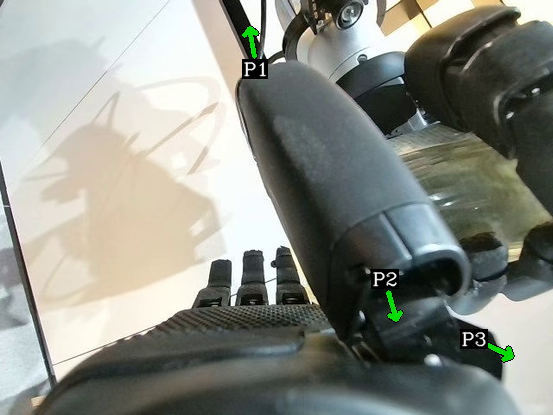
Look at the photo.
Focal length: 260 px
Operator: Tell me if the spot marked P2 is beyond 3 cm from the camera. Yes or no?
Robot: Yes.
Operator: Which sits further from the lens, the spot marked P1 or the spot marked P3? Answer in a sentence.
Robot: Measured from the camera, the farther of the spot marked P3 and the spot marked P1 is the spot marked P1.
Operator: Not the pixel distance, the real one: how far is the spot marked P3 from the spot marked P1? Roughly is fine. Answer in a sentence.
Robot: The distance separating the spot marked P3 and the spot marked P1 is roughly 44 cm.
